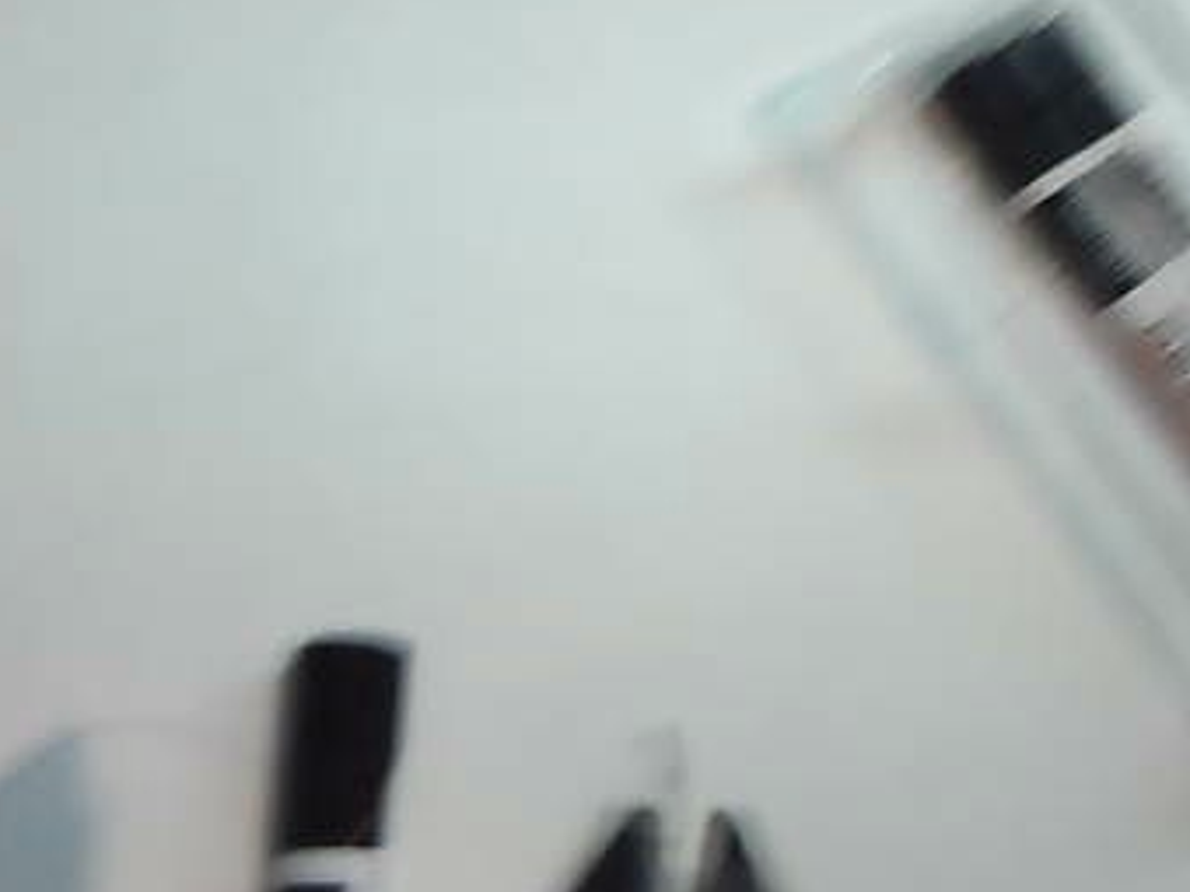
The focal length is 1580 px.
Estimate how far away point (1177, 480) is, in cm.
34.5
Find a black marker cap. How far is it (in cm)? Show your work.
Location: (348, 680)
Edges: (280, 740), (392, 748)
Apparent span = sqrt((392 - 280)^2 + (748 - 740)^2) = 112 px
Physical span ≈ 1.7 cm
Distance from the camera = focal length * physical span / apparent span = 1580 * 1.7 / 112 = 24.0 cm
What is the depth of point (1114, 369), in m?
0.351
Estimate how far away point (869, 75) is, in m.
0.376
